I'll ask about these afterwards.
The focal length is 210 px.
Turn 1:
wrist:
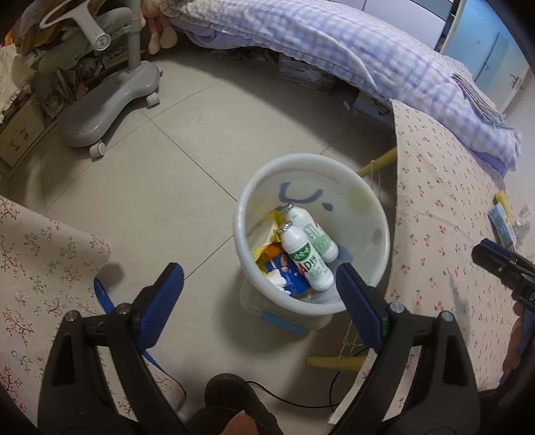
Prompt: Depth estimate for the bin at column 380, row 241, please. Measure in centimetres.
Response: 21.7

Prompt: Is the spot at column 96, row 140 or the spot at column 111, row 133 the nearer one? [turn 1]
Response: spot at column 96, row 140

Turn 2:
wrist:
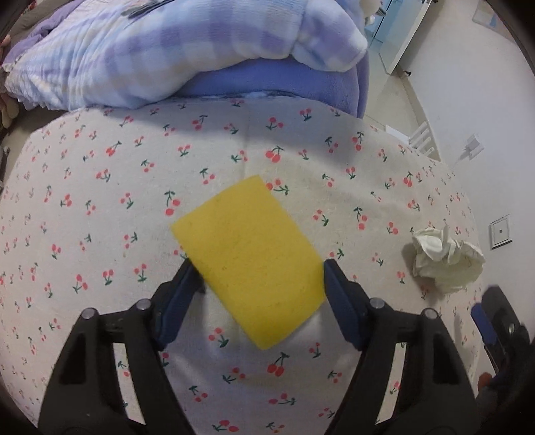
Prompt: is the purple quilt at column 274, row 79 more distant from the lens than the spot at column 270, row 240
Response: Yes

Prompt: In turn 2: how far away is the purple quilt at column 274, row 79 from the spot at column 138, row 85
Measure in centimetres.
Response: 12.5

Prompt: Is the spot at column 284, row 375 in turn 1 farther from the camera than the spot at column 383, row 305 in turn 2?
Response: Yes

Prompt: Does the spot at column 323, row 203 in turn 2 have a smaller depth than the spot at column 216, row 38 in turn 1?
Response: Yes

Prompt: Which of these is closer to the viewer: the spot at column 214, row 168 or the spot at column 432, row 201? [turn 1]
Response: spot at column 432, row 201

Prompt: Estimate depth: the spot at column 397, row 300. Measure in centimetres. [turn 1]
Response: 17.9

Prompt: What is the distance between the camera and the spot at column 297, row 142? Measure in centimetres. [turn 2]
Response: 17.3

